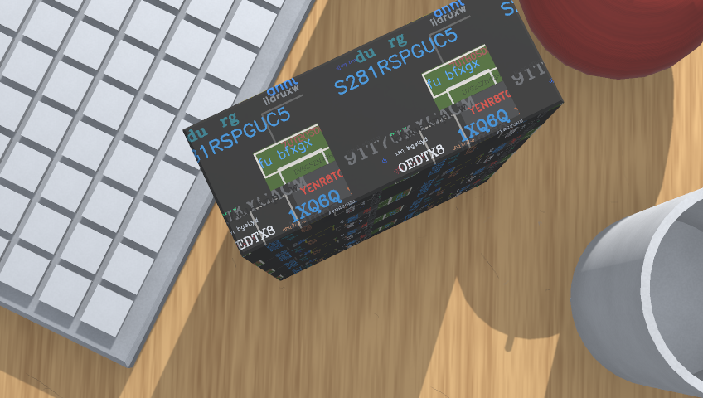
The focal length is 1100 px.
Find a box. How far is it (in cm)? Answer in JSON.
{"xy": [375, 134], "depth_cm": 29.7}
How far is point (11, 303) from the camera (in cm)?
44.9
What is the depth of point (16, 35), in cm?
46.2
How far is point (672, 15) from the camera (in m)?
0.407
